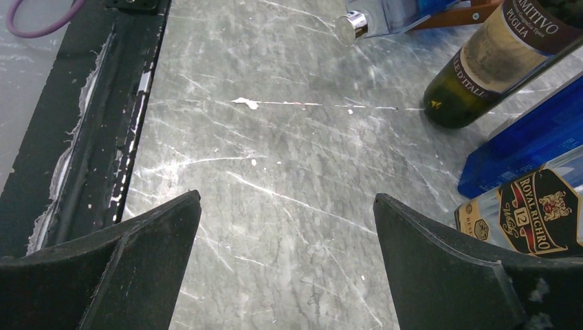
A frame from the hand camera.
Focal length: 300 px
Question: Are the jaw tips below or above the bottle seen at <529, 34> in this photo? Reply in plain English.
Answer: In the photo, the jaw tips are below the bottle seen at <529, 34>.

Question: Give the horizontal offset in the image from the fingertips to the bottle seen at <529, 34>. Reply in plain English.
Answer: The lateral move that lines the hand up with the bottle seen at <529, 34> is 7.8 inches right.

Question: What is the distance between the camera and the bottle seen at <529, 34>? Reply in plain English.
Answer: The range from the camera to the bottle seen at <529, 34> is 9.6 inches.

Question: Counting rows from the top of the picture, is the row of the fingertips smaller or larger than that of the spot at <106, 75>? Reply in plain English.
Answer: The row number is larger for the fingertips.

